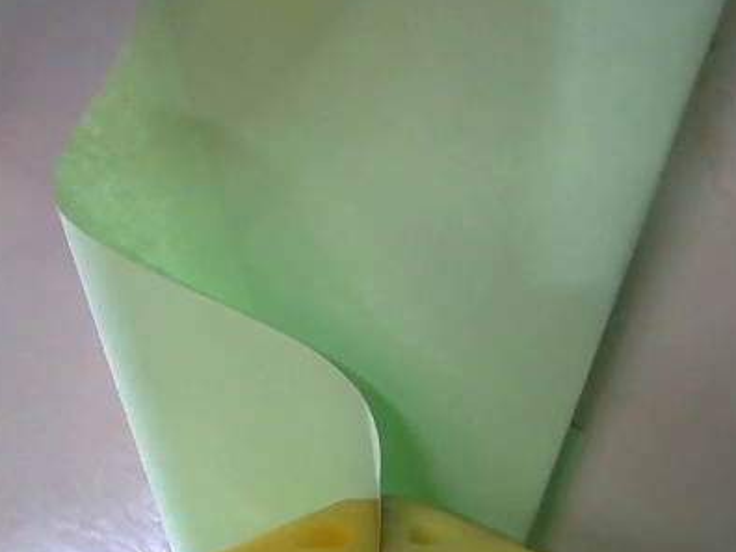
how much farther is pixel [54, 99] compared to pixel [184, 296]
In mm, please. Just the number.
=> 31
Checking: how far is pixel [173, 365] from my camera right now? In mm, please. Just the number.
=> 127
Distance of pixel [276, 65] from the lens? In mm, please. Just the number.
=> 105
Compute the depth of pixel [547, 162] in camera coordinates. In mm, please. Just the number.
=> 81
Depth estimate for pixel [510, 56], please. In mm, please. Just the number.
=> 82
